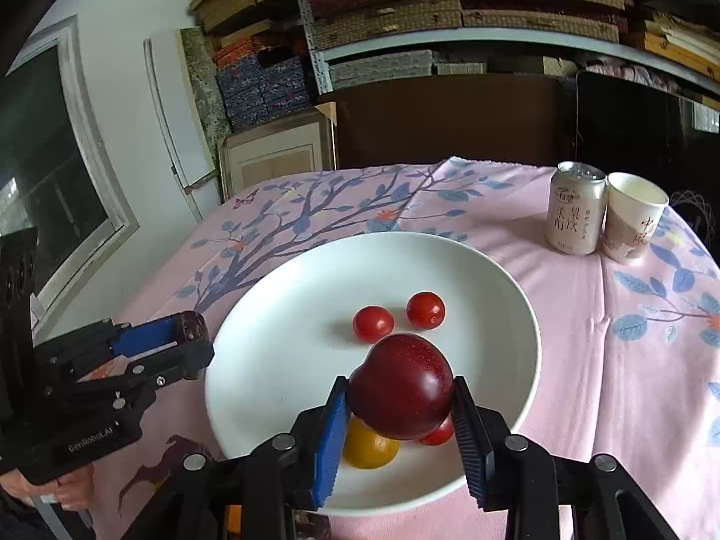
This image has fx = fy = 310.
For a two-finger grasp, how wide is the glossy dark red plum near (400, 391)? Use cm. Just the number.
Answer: 3.6
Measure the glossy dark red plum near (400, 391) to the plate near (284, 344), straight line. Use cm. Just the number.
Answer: 18.6
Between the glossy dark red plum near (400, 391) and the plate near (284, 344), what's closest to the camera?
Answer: glossy dark red plum
